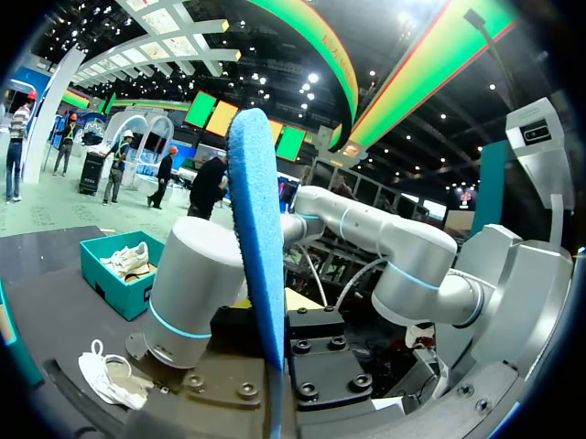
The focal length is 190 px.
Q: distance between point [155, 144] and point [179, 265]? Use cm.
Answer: 598.4 cm
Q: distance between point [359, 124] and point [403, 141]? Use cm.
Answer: 174.7 cm
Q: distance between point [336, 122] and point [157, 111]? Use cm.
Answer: 574.2 cm
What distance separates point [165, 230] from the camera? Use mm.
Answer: 2916 mm
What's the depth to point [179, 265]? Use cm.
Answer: 15.6 cm
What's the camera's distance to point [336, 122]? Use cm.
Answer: 565.5 cm
